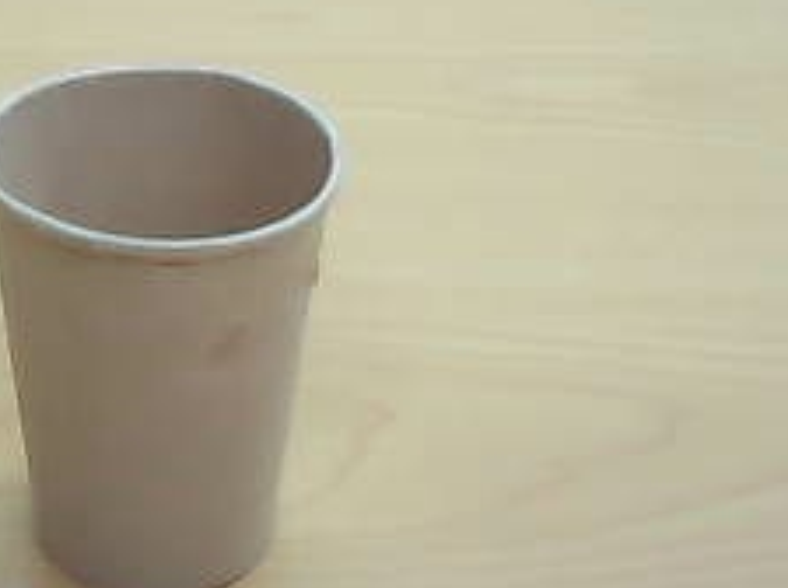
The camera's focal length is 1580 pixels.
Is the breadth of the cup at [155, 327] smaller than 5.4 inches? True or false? True
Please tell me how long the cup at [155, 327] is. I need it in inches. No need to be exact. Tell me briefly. It's 4 inches long.
